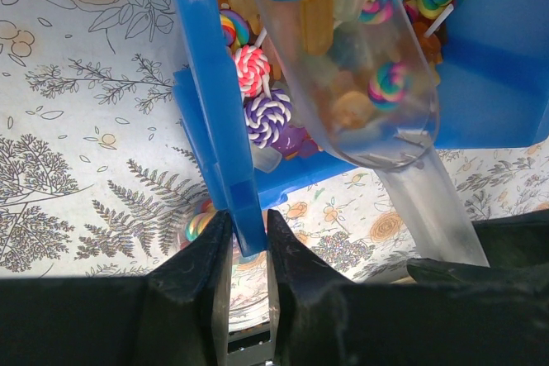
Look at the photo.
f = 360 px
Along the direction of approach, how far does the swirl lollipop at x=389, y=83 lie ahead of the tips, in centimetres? Approximately 4.1 centimeters
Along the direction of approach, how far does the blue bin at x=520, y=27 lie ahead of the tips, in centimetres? Approximately 6.2 centimeters
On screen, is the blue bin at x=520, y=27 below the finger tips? No
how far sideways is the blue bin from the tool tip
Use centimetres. Right by 11.5 centimeters
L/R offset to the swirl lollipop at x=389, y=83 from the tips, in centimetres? Right by 5.8 centimeters
